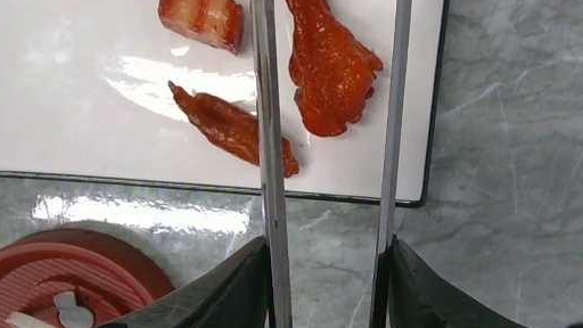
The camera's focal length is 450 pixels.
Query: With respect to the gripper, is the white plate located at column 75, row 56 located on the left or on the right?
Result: I'd say left.
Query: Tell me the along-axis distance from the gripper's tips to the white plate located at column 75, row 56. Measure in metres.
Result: 0.092 m forward.
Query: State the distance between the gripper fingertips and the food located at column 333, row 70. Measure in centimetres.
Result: approx 7.6 cm
